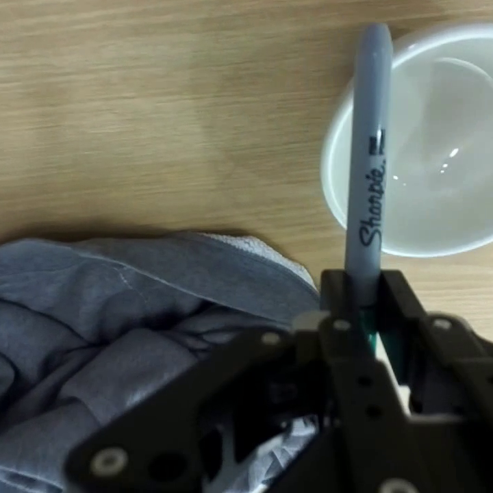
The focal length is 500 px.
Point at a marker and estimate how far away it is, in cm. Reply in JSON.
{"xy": [367, 183], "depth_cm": 15.3}
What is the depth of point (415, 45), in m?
0.21
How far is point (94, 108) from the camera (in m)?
0.29
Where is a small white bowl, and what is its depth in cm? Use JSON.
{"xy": [486, 132], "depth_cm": 30.9}
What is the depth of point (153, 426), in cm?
9.1
